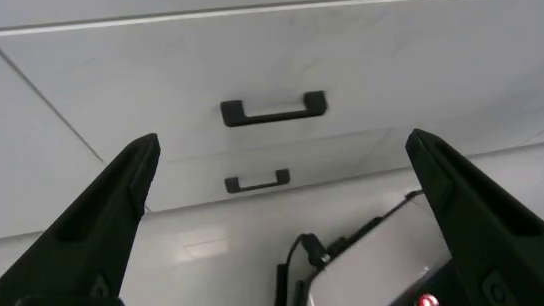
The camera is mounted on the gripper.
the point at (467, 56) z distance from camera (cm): 31.0
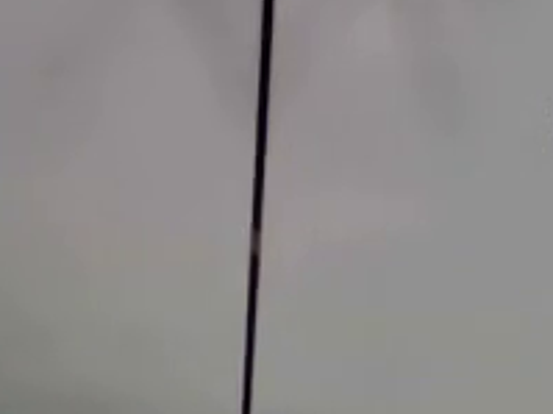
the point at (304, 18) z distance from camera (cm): 32.2
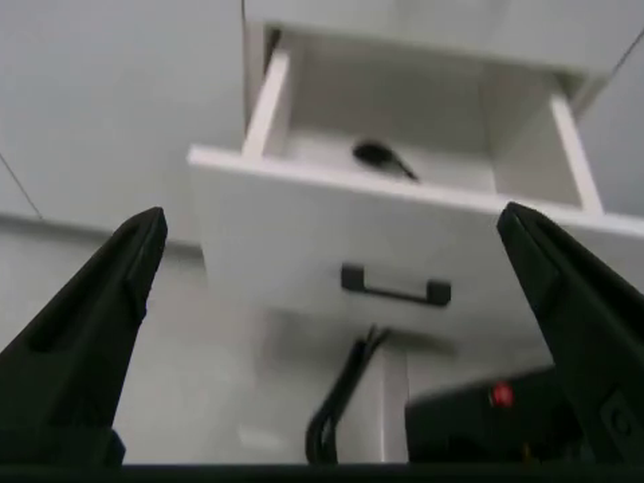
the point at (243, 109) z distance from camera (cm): 51.7
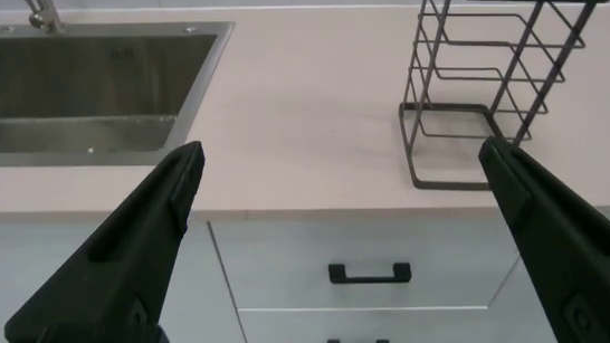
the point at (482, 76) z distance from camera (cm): 54.0
